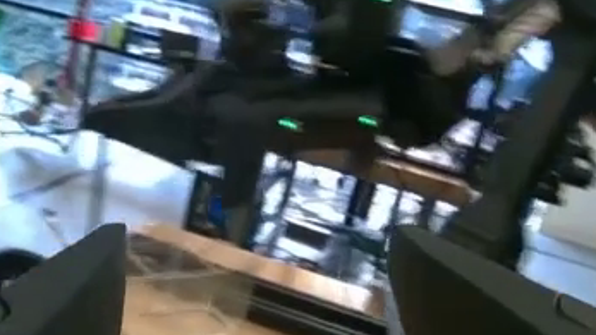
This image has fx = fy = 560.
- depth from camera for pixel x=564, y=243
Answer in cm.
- Around 413 centimeters
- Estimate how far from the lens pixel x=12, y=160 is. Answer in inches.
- Around 133 inches
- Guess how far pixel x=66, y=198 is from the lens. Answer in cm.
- Around 302 centimeters
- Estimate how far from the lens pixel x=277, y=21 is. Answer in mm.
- Around 353 millimeters
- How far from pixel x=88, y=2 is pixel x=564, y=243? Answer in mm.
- Around 3959 millimeters
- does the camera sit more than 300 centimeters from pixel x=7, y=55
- Yes
